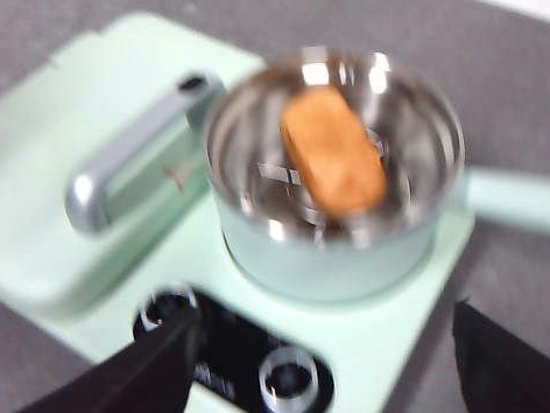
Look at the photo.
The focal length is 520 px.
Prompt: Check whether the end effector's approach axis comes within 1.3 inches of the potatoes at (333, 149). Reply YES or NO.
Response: YES

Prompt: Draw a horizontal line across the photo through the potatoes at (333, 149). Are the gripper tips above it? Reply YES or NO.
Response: NO

